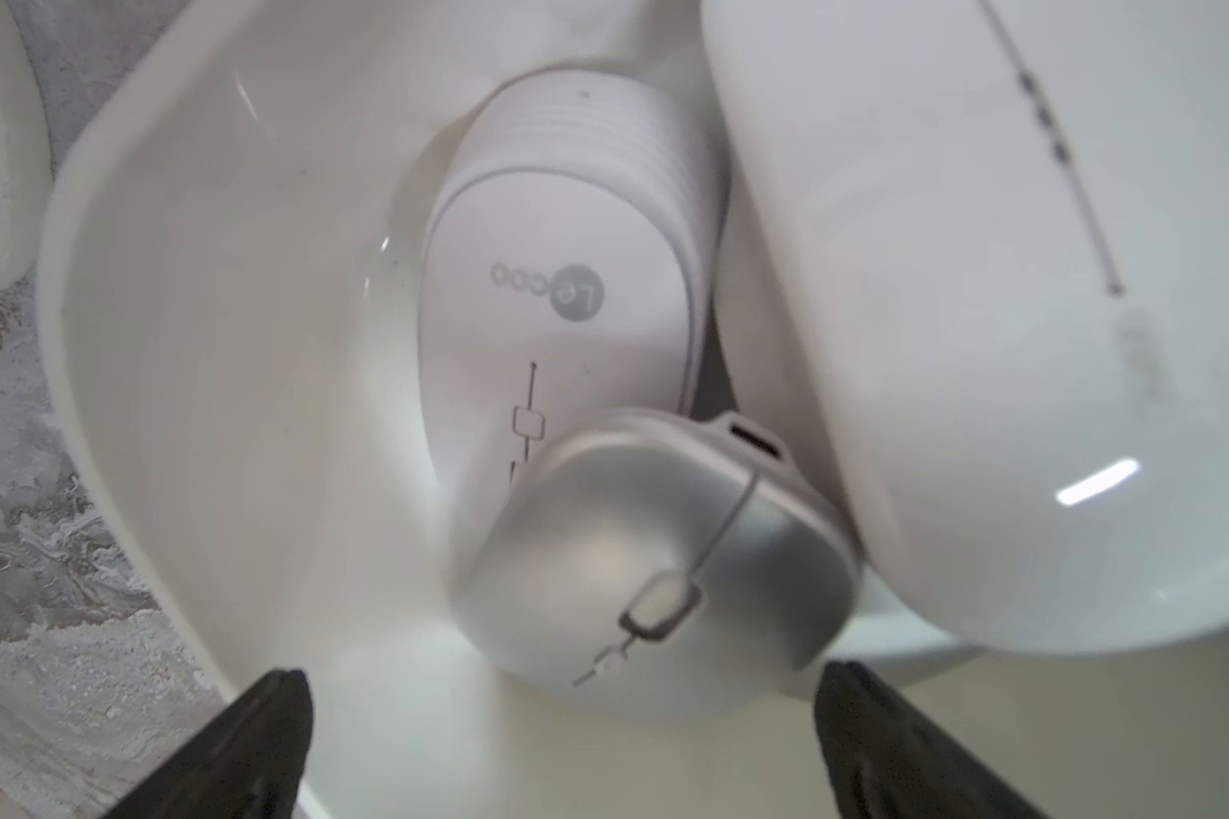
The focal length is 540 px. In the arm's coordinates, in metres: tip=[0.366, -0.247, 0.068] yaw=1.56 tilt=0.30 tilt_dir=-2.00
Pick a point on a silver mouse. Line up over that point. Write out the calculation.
Silver mouse: at (660, 582)
Going straight down, the gripper lands at: (619, 509)
Offset right in the image ≈ 0.015 m
Offset up in the image ≈ 0.020 m, after correcting for the viewing angle (in raw pixels, the point is below the landing spot)
Image right, in the arm's axes = (cos(yaw), sin(yaw)) = (cos(1.56), sin(1.56)) = (0.011, 1.000)
Image up, in the arm's axes = (-sin(yaw), cos(yaw)) = (-1.000, 0.011)
Move = offset right * image right + offset up * image up = 0.015 * (0.011, 1.000) + 0.020 * (-1.000, 0.011) = (-0.020, 0.015) m
Goal = tip + move = (0.366, -0.247) + (-0.020, 0.015) = (0.346, -0.232) m
Distance to move = sqrt((-0.020)^2 + 0.015^2) = 0.025 m
Lined up before moving (within 0.02 m)? 0.025 >= 0.02, so no
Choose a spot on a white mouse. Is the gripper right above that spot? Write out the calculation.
White mouse: at (1036, 123)
Going straight down, the gripper lands at: (619, 509)
Offset right in the image ≈ 0.054 m
Offset up in the image ≈ 0.085 m
Image right, in the arm's axes = (cos(yaw), sin(yaw)) = (cos(1.56), sin(1.56)) = (0.011, 1.000)
Image up, in the arm's axes = (-sin(yaw), cos(yaw)) = (-1.000, 0.011)
Move = offset right * image right + offset up * image up = 0.054 * (0.011, 1.000) + 0.085 * (-1.000, 0.011) = (-0.084, 0.055) m
Goal = tip + move = (0.366, -0.247) + (-0.084, 0.055) = (0.282, -0.192) m
Distance to move = sqrt((-0.084)^2 + 0.055^2) = 0.100 m
Lined up (within 0.02 m)? 0.100 >= 0.02, so no
